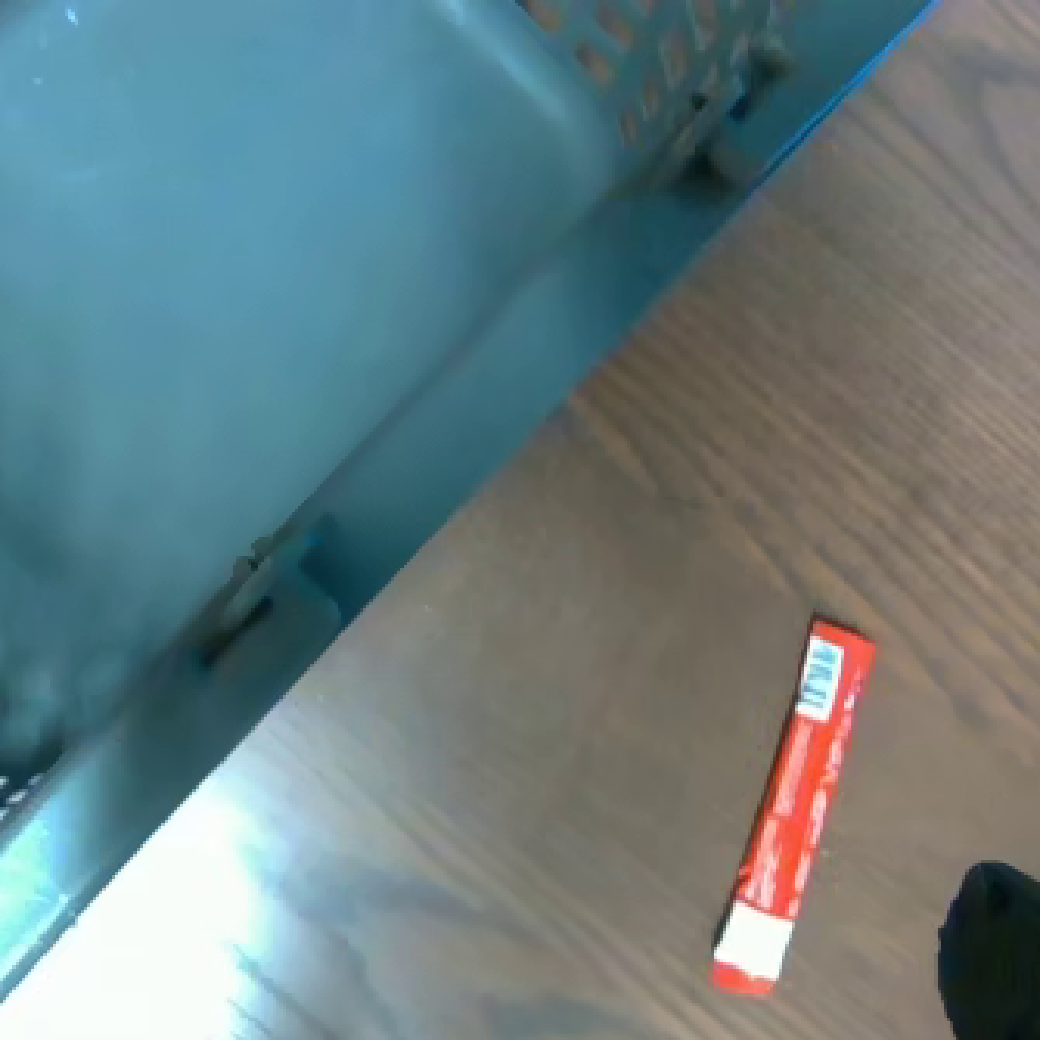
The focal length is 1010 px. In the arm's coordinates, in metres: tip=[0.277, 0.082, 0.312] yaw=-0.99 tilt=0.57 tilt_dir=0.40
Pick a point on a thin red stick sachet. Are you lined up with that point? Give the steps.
Thin red stick sachet: pixel (796, 802)
Going straight down, the gripper lands at: (356, 723)
Error right in the picture ≈ 0.187 m
Error up in the picture ≈ -0.032 m
Picture right, in the arm's axes = (cos(yaw), sin(yaw)) = (cos(-0.99), sin(-0.99)) = (0.549, -0.836)
Picture up, in the arm's axes = (-sin(yaw), cos(yaw)) = (0.836, 0.549)
Move = error right × picture right + error up × picture up = 0.187 × (0.549, -0.836) + (-0.032) × (0.836, 0.549) = (0.076, -0.174) m
Target = tip + move = (0.277, 0.082) + (0.076, -0.174) = (0.353, -0.092) m
Distance to move = √(0.076² + (-0.174)²) = 0.190 m
Lined up (within 0.02 m)? 0.190 ≥ 0.02, so no
